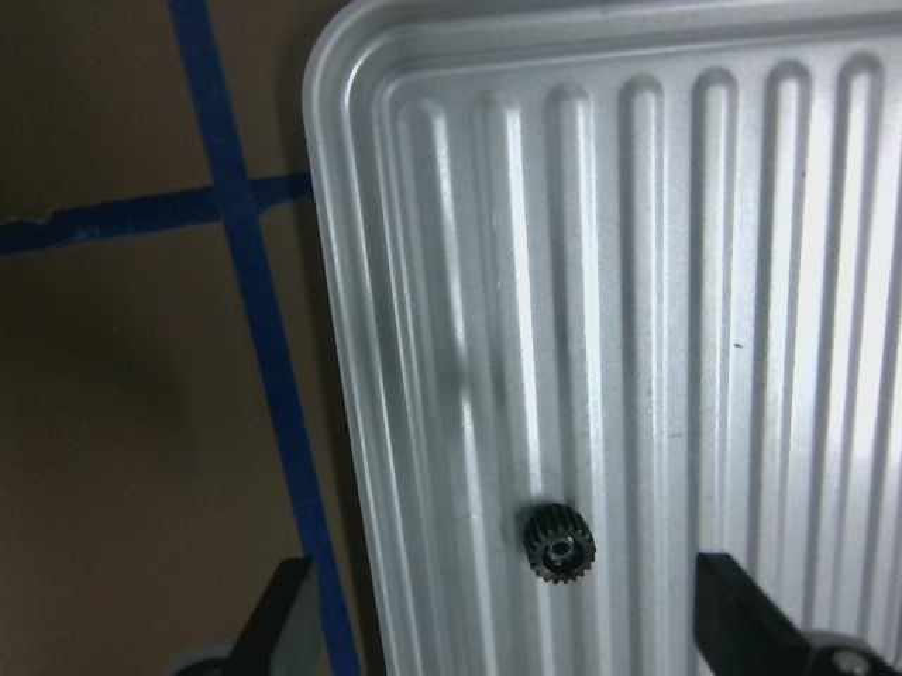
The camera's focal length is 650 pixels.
(1) answer left or right: which way must the ribbed metal tray near (612,228) move to be horizontally centred in the image?
Solution: left
(2) The small black toothed bearing gear right of hand? Answer yes or no.
Solution: yes
(3) Down or up in the image: which way moves the gripper toward the ribbed metal tray near (612,228)?
Solution: up
(4) If the gripper moves 80 mm forward, will its fingertips overshoot the small black toothed bearing gear? Answer yes or no.
Solution: yes
